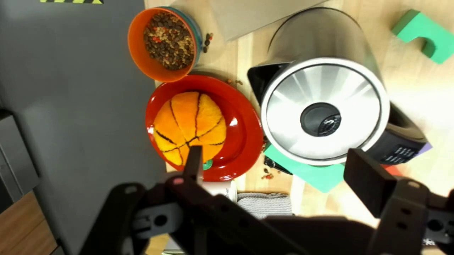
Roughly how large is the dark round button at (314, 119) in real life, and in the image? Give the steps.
Actual size ≈ 3.7 cm
Edges: (300, 119), (340, 119)
Apparent size = 340 − 300 = 40 px
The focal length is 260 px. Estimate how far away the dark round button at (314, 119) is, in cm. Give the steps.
Distance = focal length × actual size ÷ apparent size = 260 × 3.7 ÷ 40 = 24.1 cm
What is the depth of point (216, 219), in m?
0.084
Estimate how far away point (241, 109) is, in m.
0.506
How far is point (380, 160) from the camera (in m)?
0.276
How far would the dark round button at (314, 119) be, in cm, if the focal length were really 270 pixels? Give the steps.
Distance = focal length × actual size ÷ apparent size = 270 × 3.7 ÷ 40 = 25.0 cm
